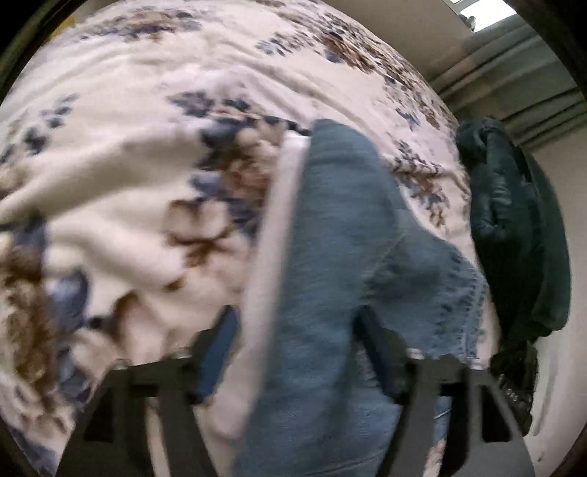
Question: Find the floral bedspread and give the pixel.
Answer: column 120, row 154

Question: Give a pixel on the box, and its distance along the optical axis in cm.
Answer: box not visible

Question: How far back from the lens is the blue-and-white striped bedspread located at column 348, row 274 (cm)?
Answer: blue-and-white striped bedspread not visible

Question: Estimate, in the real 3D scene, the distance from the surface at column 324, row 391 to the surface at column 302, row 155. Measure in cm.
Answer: 16.0

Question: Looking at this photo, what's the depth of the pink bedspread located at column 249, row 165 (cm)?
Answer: not in the image

